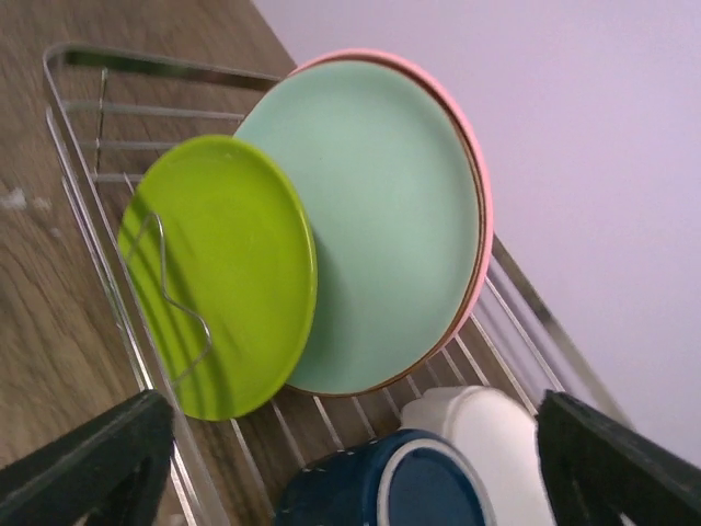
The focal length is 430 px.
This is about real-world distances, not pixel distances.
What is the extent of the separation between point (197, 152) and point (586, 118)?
1.054 feet

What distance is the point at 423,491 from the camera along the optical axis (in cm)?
19.9

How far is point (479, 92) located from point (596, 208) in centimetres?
15.8

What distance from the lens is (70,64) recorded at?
0.734ft

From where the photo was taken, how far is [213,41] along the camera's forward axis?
1.663 feet

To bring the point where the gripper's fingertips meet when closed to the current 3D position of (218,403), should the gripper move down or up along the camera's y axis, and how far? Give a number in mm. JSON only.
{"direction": "down", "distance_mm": 38}

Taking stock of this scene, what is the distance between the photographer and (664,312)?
1.182 feet

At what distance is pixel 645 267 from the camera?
1.185 feet

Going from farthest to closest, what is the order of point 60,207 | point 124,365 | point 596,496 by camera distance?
point 60,207
point 124,365
point 596,496

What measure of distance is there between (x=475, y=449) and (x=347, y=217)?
7.02 inches

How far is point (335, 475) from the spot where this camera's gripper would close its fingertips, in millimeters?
133

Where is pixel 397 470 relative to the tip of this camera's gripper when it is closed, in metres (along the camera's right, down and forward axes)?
(0.021, 0.060, 0.099)

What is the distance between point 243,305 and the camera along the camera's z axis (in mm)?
219

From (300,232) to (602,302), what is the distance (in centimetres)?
32.6

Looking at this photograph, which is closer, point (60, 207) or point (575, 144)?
point (60, 207)

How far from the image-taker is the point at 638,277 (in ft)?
1.203

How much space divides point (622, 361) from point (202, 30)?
579 mm

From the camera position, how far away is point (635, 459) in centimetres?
6.2

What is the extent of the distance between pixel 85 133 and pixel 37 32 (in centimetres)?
11.5

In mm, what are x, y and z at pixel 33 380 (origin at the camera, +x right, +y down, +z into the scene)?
(-173, 65, 232)

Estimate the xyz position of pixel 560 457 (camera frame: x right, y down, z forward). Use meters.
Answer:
(0.041, 0.038, 0.083)

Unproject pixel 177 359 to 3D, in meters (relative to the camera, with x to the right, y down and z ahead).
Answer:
(-0.095, 0.054, 0.236)

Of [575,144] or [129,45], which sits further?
[129,45]

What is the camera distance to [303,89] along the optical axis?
26.6 centimetres

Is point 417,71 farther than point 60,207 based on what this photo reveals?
No

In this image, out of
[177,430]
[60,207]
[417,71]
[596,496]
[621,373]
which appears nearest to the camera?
[596,496]

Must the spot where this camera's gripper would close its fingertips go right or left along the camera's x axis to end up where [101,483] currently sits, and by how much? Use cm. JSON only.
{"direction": "left", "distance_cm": 4.1}
